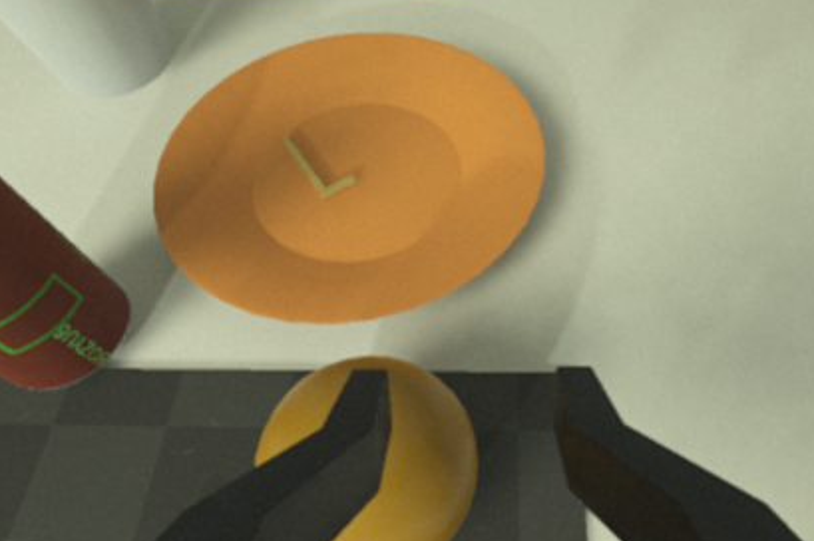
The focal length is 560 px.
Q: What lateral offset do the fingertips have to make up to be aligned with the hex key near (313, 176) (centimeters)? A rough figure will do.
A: left 8 centimeters
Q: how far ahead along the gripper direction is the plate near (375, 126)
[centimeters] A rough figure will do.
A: 20 centimeters
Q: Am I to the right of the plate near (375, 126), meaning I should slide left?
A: yep
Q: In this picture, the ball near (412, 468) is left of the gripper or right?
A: left
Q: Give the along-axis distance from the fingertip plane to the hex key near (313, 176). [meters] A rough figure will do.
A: 0.16 meters
